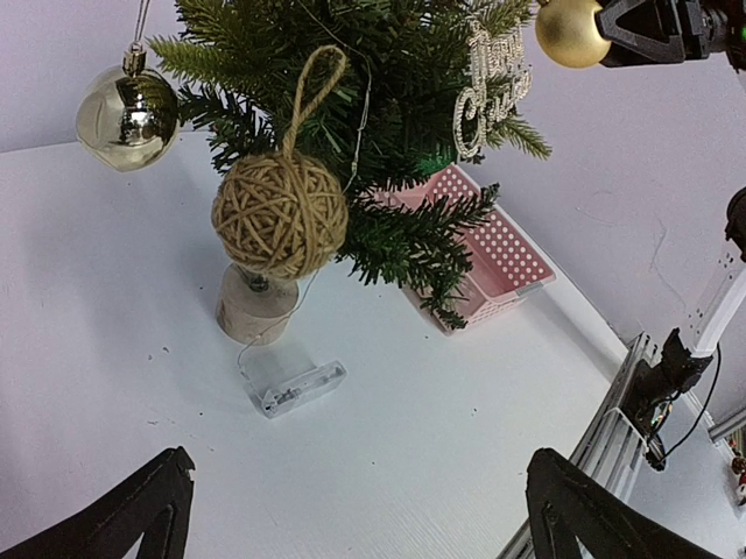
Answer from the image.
Trimming the image from the top edge downward, which of the twine ball at (x=278, y=209) or the shiny silver ball at (x=128, y=113) stays visible longer?
Answer:
the twine ball
From the camera's view, a person staring at the twine ball at (x=278, y=209) hears 'look at the shiny silver ball at (x=128, y=113)'. Which way do they turn, left or right?
Answer:
left
If the frame were rotated by two half-turns, where would the matte gold ball at (x=568, y=35) sit relative to the shiny silver ball at (x=128, y=113), right or left?
Answer:
right
Suppose a robot must pull the matte gold ball at (x=568, y=35), not push it, so it lines up with the image centre. Which side of the matte gold ball at (x=568, y=35) should the gripper hold, left or right?
Answer:
left
In a camera coordinate system whose z axis points into the scene, would the twine ball at (x=278, y=209) sit at a higher z than the matte gold ball at (x=568, y=35)?
Answer:
no
